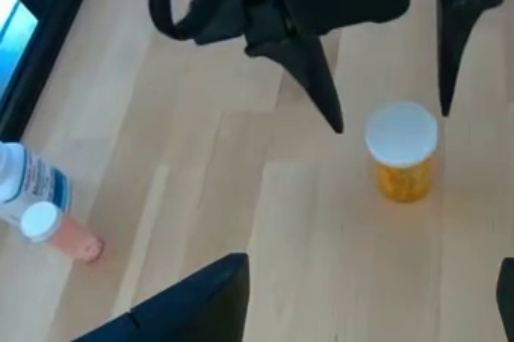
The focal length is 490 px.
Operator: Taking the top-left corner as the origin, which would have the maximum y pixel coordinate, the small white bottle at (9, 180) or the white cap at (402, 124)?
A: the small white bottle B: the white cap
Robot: A
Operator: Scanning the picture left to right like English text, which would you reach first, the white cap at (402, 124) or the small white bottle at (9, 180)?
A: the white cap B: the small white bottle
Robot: B
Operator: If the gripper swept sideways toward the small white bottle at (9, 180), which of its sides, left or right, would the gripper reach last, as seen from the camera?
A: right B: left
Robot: B
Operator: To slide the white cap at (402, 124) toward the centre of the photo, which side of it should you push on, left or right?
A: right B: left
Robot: A
